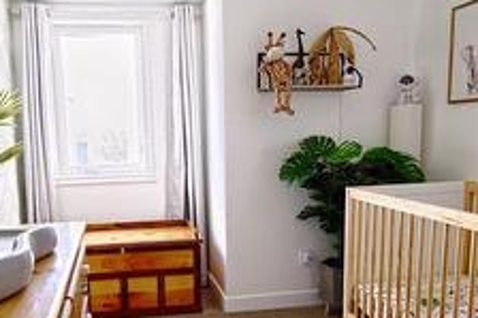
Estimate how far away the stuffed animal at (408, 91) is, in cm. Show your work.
Endpoints: (408, 73), (408, 105)
Actual size ≈ 20.2 cm
Size in the image = 105 - 73 = 32 px
Focal length ≈ 460 px
Distance = focal length * actual size / size in the image = 460 * 20.2 / 32 = 290.4 cm
